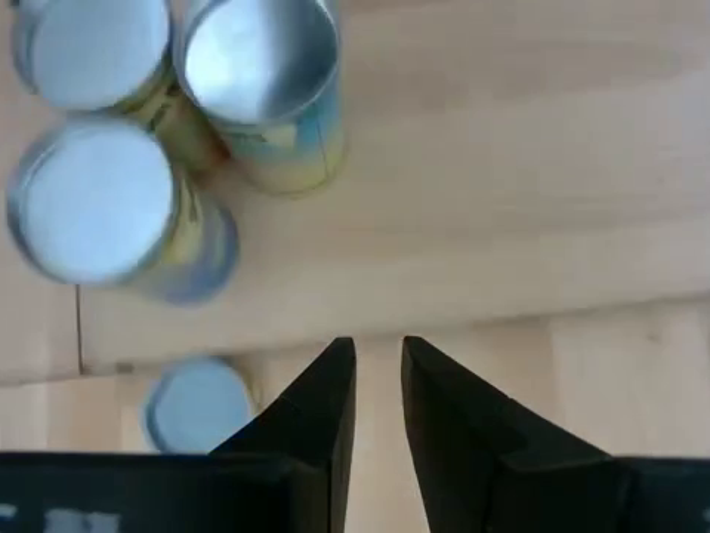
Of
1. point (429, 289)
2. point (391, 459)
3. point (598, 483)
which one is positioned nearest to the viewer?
point (598, 483)

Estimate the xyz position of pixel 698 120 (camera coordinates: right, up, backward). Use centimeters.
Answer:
(19.3, 8.2, -27.8)

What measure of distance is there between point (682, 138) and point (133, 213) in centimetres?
29.0

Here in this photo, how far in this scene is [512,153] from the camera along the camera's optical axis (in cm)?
27.6

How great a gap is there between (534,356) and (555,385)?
0.070 ft

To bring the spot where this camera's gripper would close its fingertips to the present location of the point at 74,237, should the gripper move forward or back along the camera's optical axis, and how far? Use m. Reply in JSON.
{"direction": "forward", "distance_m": 0.067}

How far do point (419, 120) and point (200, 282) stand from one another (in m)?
0.153

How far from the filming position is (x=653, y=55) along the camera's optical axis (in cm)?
28.3

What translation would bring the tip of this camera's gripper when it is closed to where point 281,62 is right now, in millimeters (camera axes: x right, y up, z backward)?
(-33, 99, -74)

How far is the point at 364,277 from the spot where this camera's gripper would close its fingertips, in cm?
15.7

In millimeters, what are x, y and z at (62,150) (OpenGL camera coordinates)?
(-114, 45, -181)

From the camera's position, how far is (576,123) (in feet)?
0.914

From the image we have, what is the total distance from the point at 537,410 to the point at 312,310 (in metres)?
0.153

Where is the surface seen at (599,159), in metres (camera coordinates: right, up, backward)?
(0.137, 0.060, -0.275)

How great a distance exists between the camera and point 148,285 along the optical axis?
214mm

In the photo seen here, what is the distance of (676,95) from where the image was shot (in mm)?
280

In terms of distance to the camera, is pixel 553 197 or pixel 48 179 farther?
pixel 553 197

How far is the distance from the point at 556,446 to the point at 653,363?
0.949 ft

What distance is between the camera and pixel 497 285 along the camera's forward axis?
0.266 m

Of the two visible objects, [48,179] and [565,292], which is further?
[565,292]

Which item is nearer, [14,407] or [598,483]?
[598,483]

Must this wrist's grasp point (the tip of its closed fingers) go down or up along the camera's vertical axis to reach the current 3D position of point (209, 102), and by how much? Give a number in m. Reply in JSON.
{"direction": "up", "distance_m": 0.083}

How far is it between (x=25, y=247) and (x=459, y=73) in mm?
239

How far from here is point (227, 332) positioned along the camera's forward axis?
262 millimetres

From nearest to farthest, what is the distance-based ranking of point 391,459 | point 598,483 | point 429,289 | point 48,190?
1. point 598,483
2. point 48,190
3. point 429,289
4. point 391,459

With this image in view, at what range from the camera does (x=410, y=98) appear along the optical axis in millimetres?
280

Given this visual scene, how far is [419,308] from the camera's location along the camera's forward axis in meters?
0.264
